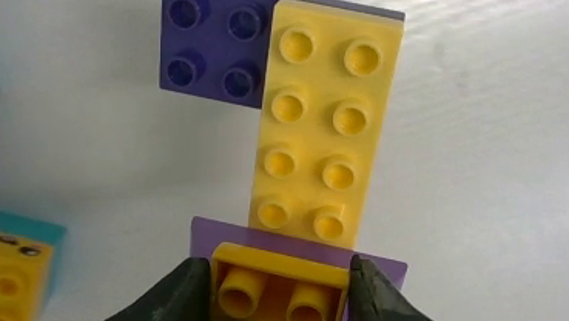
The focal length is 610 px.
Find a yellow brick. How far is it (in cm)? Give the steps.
Location: (332, 57)
Endpoints: (292, 234), (341, 9)
Apparent size = √((341 − 292)² + (234 − 9)²) = 230 px
True size ≈ 5.9 cm
Distance = focal length × true size ÷ apparent size = 610 × 5.9 ÷ 230 = 15.6 cm
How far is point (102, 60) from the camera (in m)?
0.221
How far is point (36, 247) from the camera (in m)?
0.216
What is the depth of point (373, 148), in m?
0.152
